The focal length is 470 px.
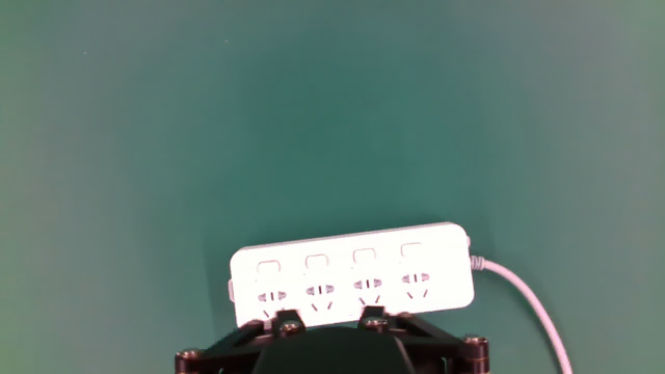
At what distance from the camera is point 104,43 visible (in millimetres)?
436

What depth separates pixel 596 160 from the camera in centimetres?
44.2

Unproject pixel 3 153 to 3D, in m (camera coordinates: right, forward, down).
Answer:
(-0.310, 0.436, -0.038)

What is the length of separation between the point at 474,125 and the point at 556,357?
0.761 feet

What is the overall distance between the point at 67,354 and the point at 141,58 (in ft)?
0.93

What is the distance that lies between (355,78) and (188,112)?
0.522 ft

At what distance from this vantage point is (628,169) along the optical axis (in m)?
0.44

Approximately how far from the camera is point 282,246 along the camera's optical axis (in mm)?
413

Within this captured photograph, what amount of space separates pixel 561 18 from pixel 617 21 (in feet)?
0.18

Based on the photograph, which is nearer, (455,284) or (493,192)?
(455,284)

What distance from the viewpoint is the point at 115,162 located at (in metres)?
0.44

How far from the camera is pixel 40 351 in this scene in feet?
1.44

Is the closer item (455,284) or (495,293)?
(455,284)

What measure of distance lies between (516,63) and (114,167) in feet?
1.27

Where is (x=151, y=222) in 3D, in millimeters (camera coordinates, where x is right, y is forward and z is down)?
(-173, 438, 27)

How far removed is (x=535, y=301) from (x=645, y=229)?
0.421 ft

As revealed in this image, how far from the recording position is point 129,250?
438 mm

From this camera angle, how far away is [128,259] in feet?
1.44

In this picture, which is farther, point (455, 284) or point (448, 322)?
point (448, 322)

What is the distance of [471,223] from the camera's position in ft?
1.45

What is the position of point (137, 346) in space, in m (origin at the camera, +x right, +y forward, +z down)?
(-0.185, 0.439, 0.142)
